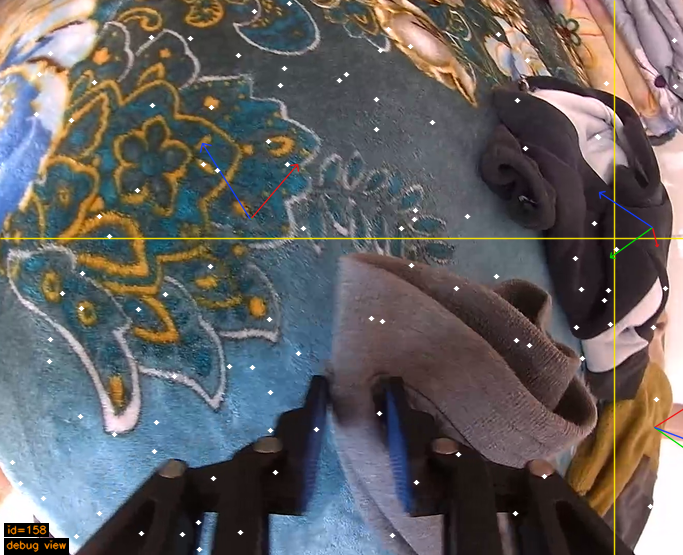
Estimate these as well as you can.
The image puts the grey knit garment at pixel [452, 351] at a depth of 4.1 in.
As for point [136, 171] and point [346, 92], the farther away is point [346, 92].
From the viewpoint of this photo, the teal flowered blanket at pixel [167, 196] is 4.4 in away.
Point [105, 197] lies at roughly 3.9 in from the camera.
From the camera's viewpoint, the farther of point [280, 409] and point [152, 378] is point [280, 409].
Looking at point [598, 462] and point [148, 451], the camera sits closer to point [148, 451].
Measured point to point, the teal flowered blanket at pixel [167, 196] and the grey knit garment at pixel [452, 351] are 4.9 in apart.
